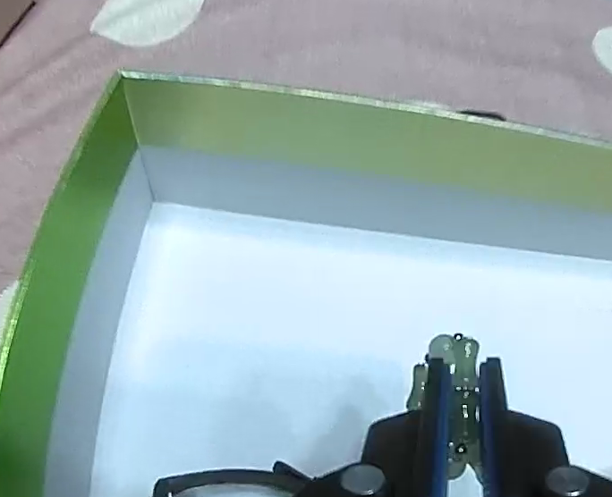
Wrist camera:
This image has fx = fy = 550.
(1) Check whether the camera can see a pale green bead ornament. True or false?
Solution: True
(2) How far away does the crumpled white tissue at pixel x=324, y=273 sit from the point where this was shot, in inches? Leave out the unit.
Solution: No crumpled white tissue in view
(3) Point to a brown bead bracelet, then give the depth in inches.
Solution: Not visible
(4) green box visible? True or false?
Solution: True
